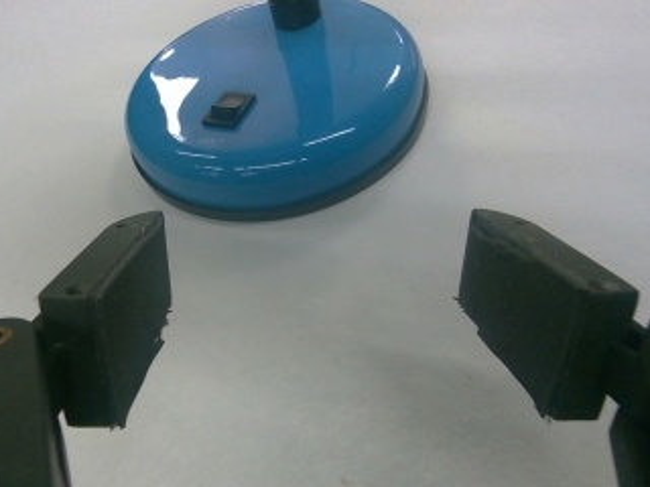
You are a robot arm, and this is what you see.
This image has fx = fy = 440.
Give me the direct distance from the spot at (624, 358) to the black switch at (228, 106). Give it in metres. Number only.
0.152
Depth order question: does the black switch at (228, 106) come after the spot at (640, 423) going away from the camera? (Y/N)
Y
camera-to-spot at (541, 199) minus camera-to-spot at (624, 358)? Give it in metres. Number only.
0.092
